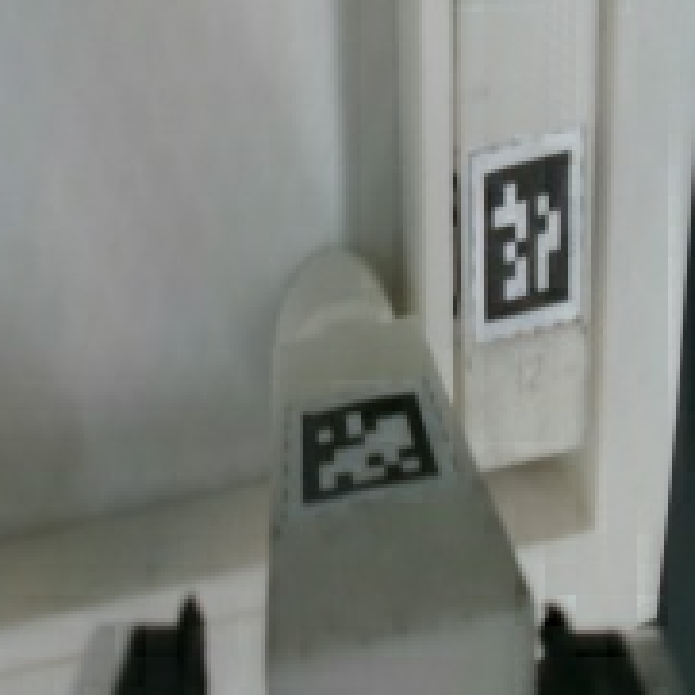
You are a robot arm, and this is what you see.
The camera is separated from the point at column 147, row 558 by 15.2 cm.
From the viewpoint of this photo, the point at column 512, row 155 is 13.3 cm away.
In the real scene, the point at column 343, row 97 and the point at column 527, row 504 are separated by 7.5 cm, point to point.
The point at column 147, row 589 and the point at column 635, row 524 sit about 12.1 cm from each other.
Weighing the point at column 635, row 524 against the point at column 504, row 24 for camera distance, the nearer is the point at column 504, row 24.
